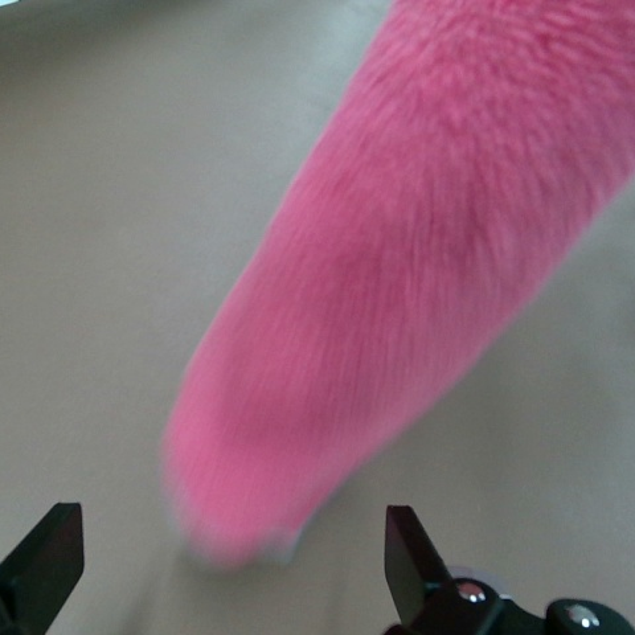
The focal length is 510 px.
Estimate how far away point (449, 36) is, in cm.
13.8
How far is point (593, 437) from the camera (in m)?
0.426
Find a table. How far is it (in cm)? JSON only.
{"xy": [13, 263], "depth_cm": 35.8}
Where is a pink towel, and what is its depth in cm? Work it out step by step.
Location: (412, 250)
Edge pixels: (308, 159), (503, 325)
Span in pixels = √((503 − 308)² + (325 − 159)²) = 256 px
Physical span ≈ 8.2 cm
Distance from the camera = focal length × physical span ÷ span in pixels = 510 × 8.2 ÷ 256 = 16.3 cm
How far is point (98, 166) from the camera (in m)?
0.453
